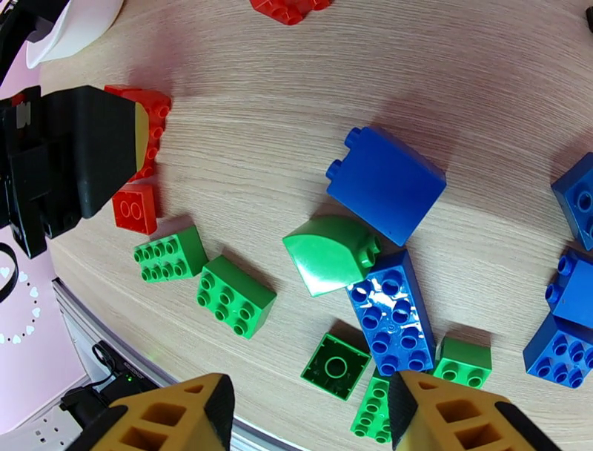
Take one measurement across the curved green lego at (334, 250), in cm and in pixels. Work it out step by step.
Real span ≈ 4.0 cm
Edge pixels: (298, 269), (370, 232)
Span in pixels = sqrt((370 - 298)^2 + (269 - 232)^2) = 81 px
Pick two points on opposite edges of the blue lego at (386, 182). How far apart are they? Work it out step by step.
Real span ≈ 3.8 cm
Edge pixels: (348, 155), (427, 212)
Span in pixels = sqrt((427 - 348)^2 + (212 - 155)^2) = 97 px
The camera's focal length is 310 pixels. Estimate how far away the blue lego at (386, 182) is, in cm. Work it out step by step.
Depth = focal length * real span / span in pixels = 310 * 3.8 / 97 = 12.1 cm
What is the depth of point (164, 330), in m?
0.28
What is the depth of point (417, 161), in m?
0.11
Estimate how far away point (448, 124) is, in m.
0.12
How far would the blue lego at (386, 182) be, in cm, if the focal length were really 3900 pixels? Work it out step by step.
Depth = focal length * real span / span in pixels = 3900 * 3.8 / 97 = 152.8 cm
